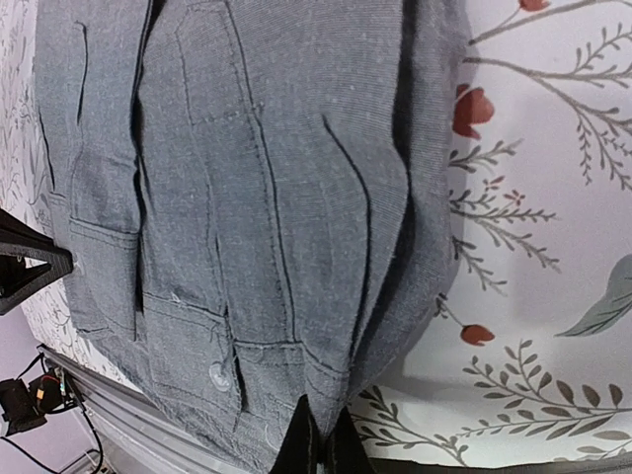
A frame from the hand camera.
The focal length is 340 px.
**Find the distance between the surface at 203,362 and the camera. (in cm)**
12.8 centimeters

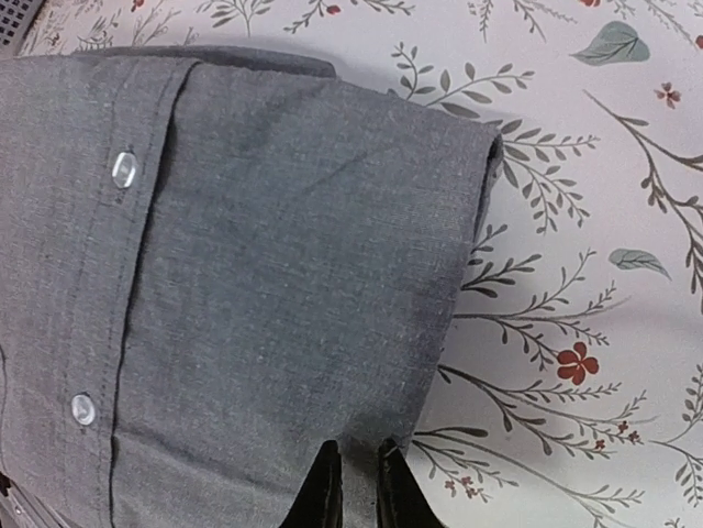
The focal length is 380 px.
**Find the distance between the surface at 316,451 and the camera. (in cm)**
10.7 centimeters

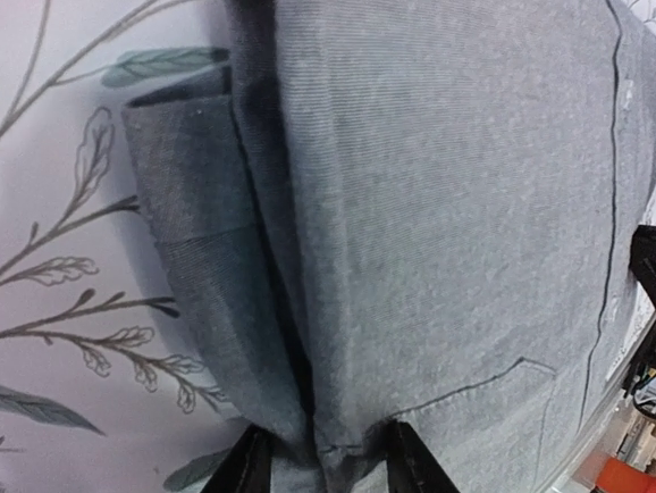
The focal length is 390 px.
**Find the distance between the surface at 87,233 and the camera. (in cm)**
6.3 centimeters

